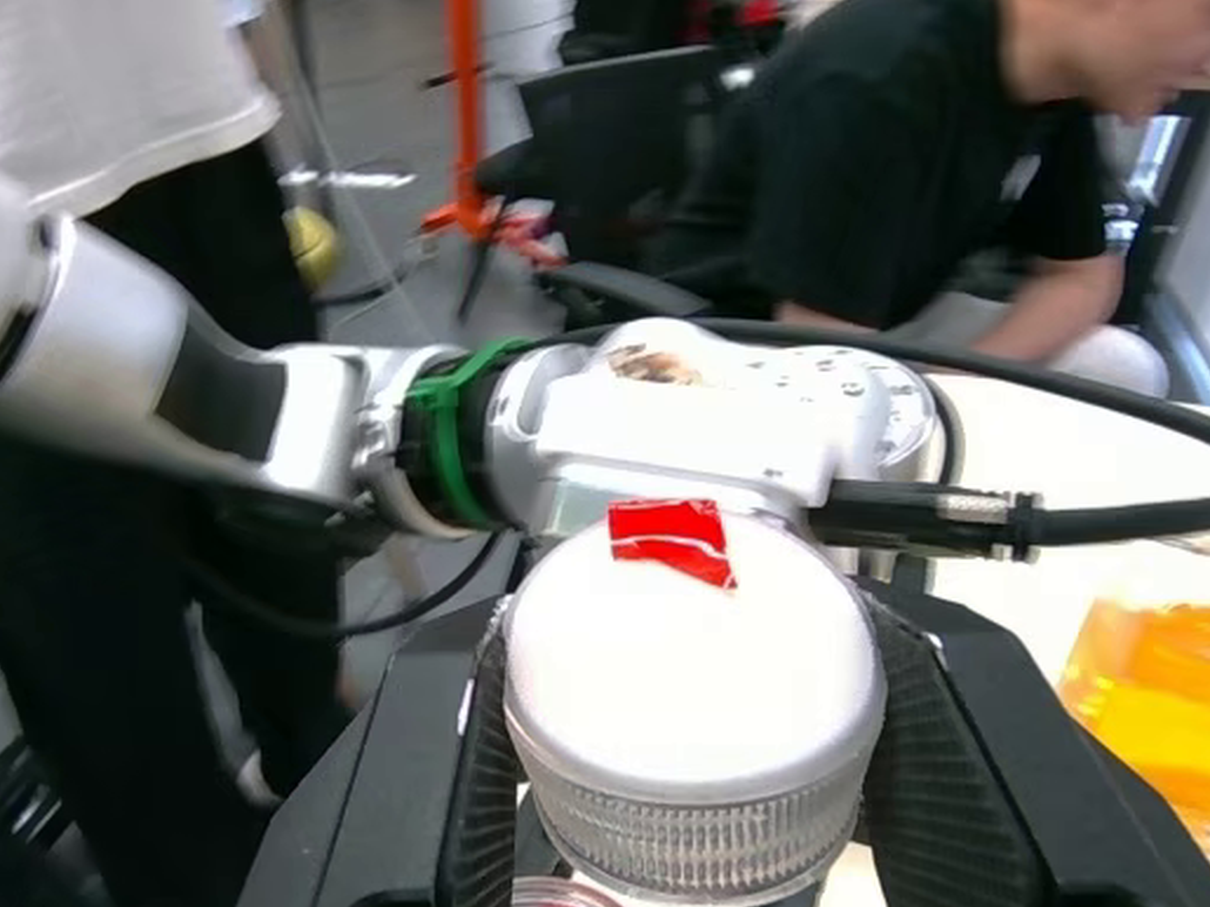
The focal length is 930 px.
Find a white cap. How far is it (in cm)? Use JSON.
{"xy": [696, 722], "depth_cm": 7.5}
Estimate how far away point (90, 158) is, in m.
0.654
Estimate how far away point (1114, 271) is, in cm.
96.5
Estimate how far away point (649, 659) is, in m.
0.079
